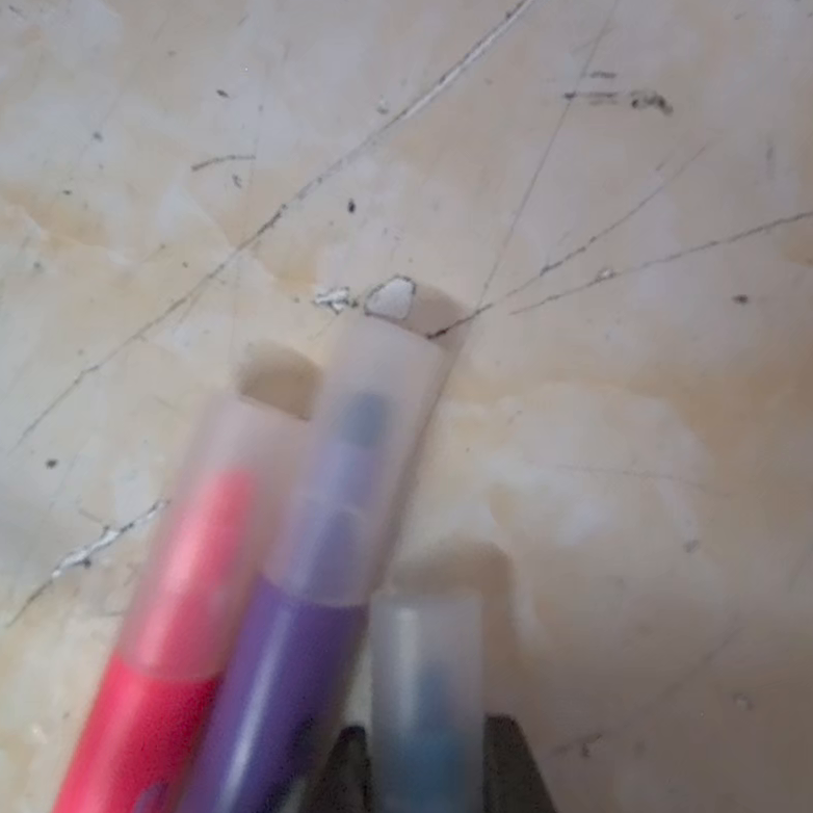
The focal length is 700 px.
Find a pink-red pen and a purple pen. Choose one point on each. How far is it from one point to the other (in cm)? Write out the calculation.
Pink-red pen: at (163, 674), depth ≈ 9.5 cm
Purple pen: at (309, 600), depth ≈ 9.4 cm
Difference across the image ≈ 2.2 cm
Depth difference = 9.5 - 9.4 = 0.1 cm
Total distance = √(difference across the image² + depth difference²) = √(2.2² + 0.1²) = 2.2 cm
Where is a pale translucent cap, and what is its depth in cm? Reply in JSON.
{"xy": [218, 522], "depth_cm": 9.9}
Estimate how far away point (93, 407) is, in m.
0.111
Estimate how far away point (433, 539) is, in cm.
10.3
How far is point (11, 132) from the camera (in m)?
0.118
